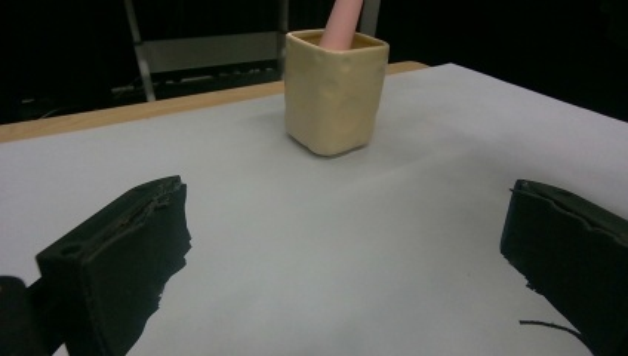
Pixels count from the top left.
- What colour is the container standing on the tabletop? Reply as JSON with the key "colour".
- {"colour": "pale yellow"}
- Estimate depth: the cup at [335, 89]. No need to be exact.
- 295 mm
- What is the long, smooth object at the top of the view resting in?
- It is resting in the squarish cup.
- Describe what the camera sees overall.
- A squarish cup stands near the far edge of a table with a white surface, and a long object sticks up out of it. The two dark, rough-edged fingers of the gripper reach in from the left and right sides. The background behind the table is mostly dark, with part of a metal frame visible.
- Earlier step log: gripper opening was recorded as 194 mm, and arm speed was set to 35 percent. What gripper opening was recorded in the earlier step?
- 194 mm
